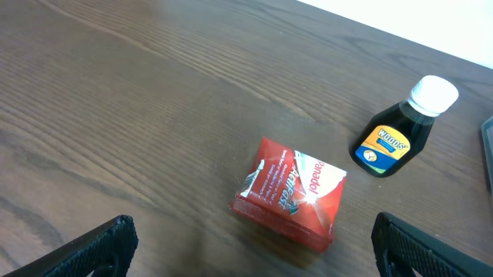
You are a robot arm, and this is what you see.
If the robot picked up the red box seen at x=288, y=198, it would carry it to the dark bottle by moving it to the right in the frame.
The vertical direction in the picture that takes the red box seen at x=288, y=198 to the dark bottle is up.
